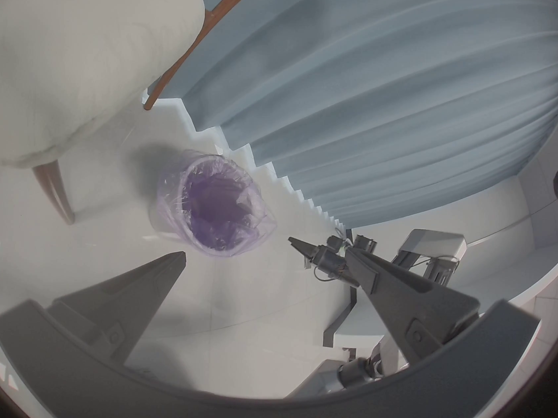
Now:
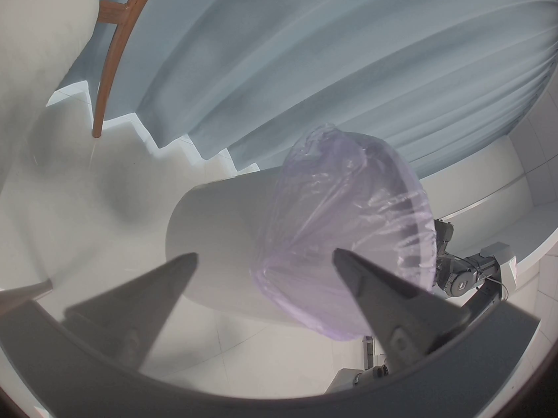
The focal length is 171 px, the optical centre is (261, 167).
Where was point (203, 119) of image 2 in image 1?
[237, 115]
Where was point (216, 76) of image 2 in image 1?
[258, 79]
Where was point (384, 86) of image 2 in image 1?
[390, 107]
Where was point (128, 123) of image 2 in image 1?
[173, 106]
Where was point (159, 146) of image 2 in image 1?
[197, 129]
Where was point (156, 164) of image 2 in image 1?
[189, 145]
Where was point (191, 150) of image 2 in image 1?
[221, 139]
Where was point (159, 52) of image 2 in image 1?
[216, 54]
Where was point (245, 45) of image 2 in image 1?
[284, 60]
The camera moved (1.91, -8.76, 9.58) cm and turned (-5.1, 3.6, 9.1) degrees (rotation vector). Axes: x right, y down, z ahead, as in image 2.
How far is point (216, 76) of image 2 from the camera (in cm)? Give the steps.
Match in image 1: (258, 79)
Lens distortion: too large to triangulate
Depth: about 34.0 cm
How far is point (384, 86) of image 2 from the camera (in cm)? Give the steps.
Match in image 1: (390, 107)
Lens distortion: too large to triangulate
Depth: about 44.2 cm
